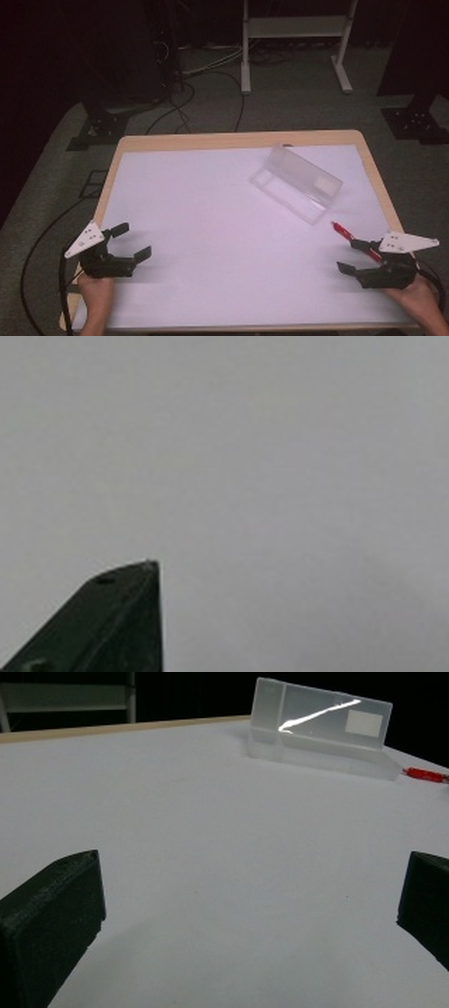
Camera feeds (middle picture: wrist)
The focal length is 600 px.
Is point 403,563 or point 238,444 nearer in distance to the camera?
point 403,563

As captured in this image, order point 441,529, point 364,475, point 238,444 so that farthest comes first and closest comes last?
1. point 238,444
2. point 364,475
3. point 441,529

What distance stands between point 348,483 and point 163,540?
0.059 m

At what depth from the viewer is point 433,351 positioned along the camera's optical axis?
232 mm

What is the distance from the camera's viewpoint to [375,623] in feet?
0.480

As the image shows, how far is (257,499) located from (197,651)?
0.182ft

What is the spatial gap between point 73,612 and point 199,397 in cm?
16.1

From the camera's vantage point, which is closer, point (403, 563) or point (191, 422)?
point (403, 563)

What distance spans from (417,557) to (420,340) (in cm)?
11.7

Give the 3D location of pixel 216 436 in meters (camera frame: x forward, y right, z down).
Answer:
(0.213, -0.002, -0.023)

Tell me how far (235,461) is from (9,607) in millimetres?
82

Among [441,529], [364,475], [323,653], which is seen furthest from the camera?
[364,475]

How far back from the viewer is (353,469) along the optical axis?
0.622 feet

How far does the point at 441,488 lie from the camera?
0.177 meters

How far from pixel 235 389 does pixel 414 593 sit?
0.375 feet

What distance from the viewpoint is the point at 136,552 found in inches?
7.03

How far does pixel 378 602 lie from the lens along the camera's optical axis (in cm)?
15.1

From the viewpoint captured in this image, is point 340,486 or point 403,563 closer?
point 403,563

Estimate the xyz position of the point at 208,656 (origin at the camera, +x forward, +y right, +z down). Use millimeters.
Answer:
(148, -4, 38)

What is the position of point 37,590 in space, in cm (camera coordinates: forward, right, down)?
(17.4, -5.2, 2.5)

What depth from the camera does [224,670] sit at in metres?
0.144

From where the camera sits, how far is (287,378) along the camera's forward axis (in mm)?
233

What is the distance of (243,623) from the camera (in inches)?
6.03
